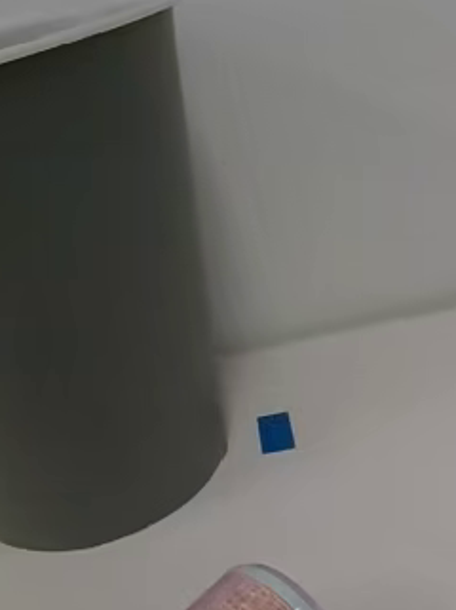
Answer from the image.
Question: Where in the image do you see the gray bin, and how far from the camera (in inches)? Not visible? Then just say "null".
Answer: [21, 295], 11.8in

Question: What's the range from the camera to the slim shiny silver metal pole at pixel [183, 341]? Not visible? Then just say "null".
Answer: null

